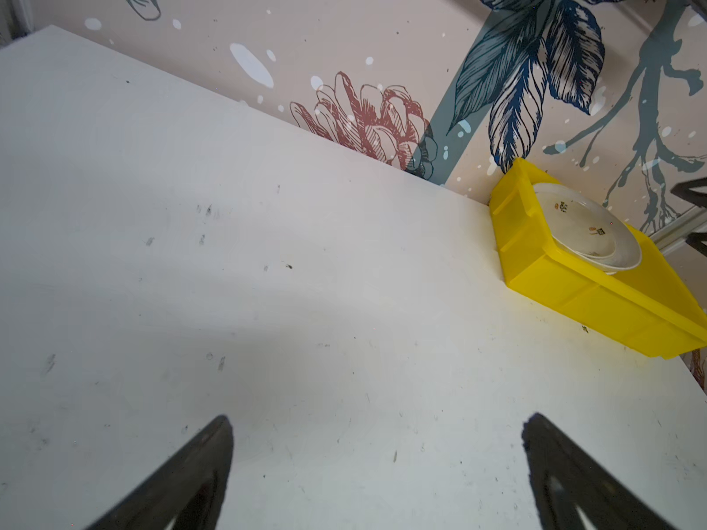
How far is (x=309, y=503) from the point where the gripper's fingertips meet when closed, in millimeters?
163

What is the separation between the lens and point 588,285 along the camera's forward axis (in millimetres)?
404

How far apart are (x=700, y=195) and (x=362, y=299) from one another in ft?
1.334

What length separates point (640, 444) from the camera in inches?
14.51

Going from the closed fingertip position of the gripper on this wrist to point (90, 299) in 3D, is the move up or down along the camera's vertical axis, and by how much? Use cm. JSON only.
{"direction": "up", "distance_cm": 2.5}

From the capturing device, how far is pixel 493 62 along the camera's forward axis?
42.6 centimetres

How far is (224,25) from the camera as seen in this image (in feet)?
1.308

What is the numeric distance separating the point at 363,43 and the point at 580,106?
375 mm

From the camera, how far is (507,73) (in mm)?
438

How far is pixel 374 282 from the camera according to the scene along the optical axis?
1.156 feet

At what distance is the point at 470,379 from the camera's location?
0.324m

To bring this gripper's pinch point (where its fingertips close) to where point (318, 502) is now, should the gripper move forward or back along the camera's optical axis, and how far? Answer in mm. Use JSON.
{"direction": "forward", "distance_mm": 120}

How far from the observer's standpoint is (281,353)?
0.265 metres

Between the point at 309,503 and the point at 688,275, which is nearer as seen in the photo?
the point at 309,503

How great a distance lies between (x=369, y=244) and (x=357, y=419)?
0.198 m

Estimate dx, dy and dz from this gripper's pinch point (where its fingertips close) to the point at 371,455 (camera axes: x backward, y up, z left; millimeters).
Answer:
(-150, -96, -8)

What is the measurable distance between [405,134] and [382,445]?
439 millimetres

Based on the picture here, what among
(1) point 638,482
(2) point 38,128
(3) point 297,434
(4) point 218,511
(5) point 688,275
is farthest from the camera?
(5) point 688,275

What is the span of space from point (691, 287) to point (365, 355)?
2.618 ft

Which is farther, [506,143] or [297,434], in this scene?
[506,143]

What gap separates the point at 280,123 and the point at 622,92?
55.7 centimetres

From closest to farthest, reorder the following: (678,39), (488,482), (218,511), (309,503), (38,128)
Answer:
(218,511) → (309,503) → (488,482) → (38,128) → (678,39)

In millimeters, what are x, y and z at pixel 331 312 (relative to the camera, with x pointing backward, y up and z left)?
(-306, -45, 21)

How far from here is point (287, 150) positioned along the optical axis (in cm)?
43.1

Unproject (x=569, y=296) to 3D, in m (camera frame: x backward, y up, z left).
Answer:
(-0.433, -0.045, -0.332)

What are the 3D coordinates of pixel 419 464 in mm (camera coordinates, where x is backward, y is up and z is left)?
(-254, -159, -57)

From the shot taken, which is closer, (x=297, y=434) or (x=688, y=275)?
(x=297, y=434)
